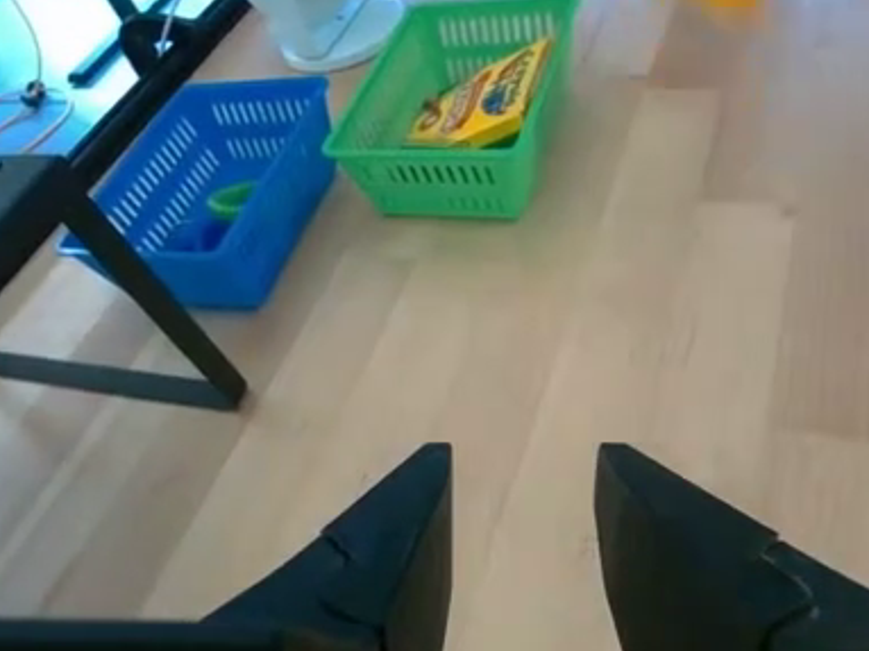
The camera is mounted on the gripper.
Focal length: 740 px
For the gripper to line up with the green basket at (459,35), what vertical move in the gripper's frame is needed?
Up by 85 mm.

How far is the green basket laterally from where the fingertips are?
Left by 8 mm.

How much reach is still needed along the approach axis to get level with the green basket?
420 mm.

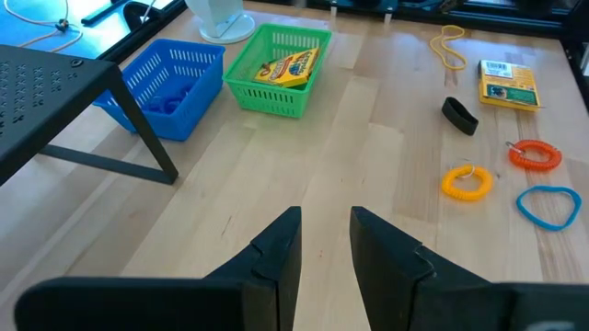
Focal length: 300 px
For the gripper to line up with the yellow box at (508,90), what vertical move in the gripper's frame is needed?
Up by 16 mm.

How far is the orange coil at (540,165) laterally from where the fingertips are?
Right by 270 mm.

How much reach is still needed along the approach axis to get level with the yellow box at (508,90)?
339 mm.

